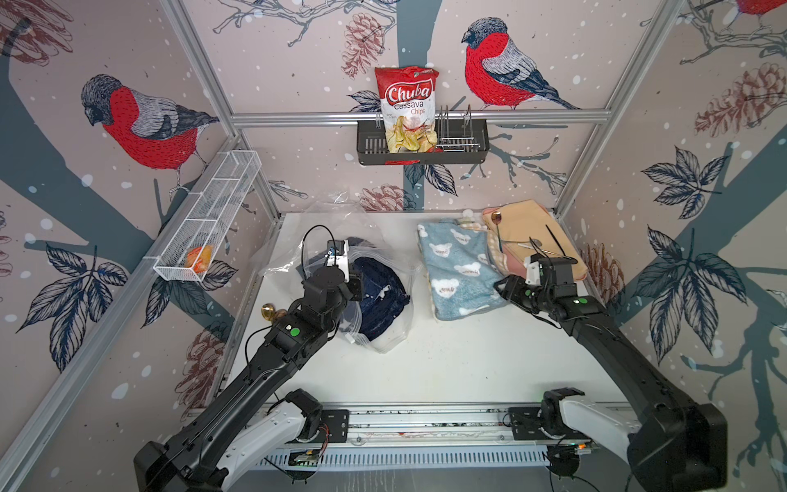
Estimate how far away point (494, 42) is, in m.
0.823
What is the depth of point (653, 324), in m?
0.824
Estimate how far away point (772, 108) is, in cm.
54.9
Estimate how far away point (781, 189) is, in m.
0.540
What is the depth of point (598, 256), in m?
1.047
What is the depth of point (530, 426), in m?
0.741
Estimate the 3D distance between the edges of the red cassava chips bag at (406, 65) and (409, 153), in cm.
23.8
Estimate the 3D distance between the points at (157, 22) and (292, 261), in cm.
71.8
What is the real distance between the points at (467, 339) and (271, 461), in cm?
58.3
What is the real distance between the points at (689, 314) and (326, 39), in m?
1.157
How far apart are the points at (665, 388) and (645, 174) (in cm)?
63.5
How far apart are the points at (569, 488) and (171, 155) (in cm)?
123.1
